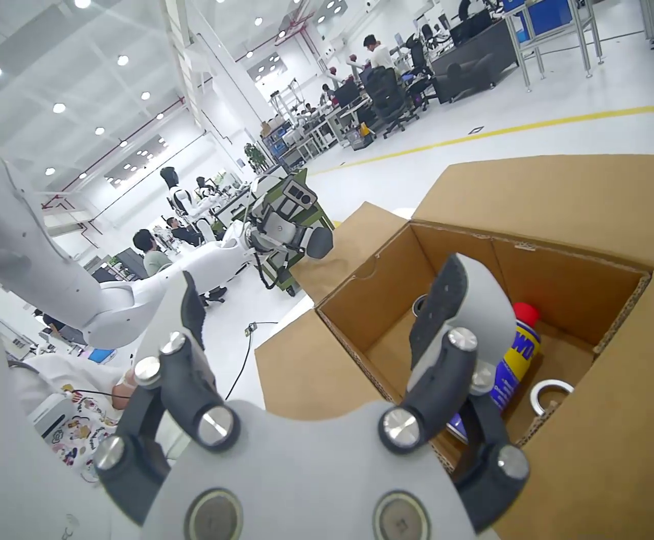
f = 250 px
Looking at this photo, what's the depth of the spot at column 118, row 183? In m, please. About 5.702 m from the camera.
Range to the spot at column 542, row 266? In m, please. Close to 0.252 m.
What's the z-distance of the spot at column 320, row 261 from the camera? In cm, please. About 48.8 cm from the camera.
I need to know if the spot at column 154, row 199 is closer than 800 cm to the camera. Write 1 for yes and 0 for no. 1
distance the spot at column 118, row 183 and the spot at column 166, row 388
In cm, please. I'd say 758.1 cm.
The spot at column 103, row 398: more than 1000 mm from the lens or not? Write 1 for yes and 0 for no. 0
